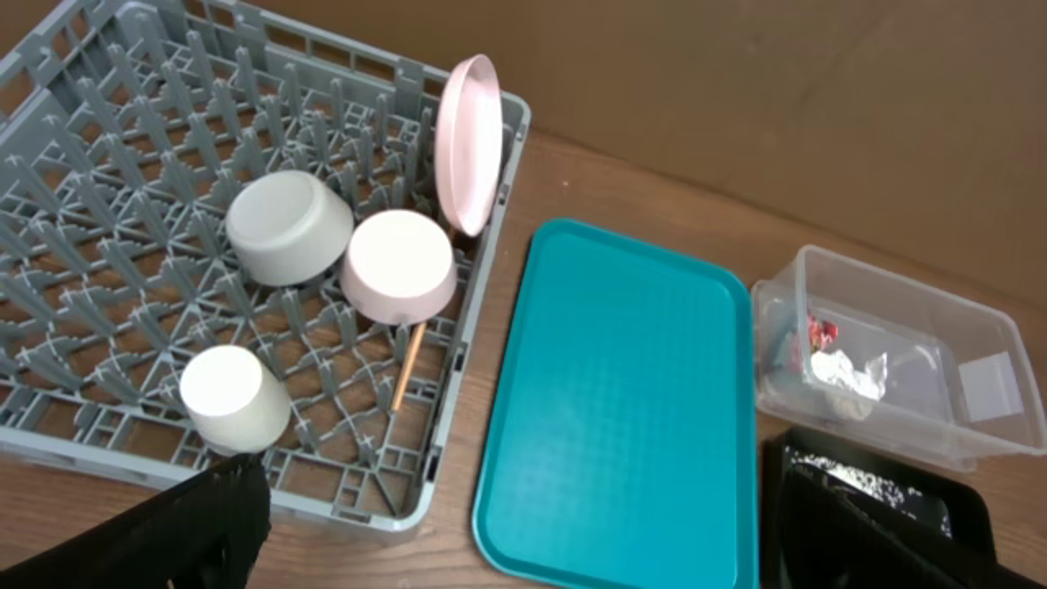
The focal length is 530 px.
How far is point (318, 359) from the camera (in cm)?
50.6
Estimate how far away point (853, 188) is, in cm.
73.6
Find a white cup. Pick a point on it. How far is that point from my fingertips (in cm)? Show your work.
Where the fingertips would meet: at (519, 483), depth ≈ 9.5 cm
White cup: at (234, 395), depth ≈ 39.4 cm
Ahead = object depth - fingertip depth = 39.4 - 9.5 = 29.9 cm
Right of the fingertips ≈ -21.5 cm
Down from the fingertips ≈ 4.0 cm
Straight-line distance = √(ahead² + right² + down²) = √(29.9² + (-21.5)² + 4.0²) = 37.0 cm
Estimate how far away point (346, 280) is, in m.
0.507
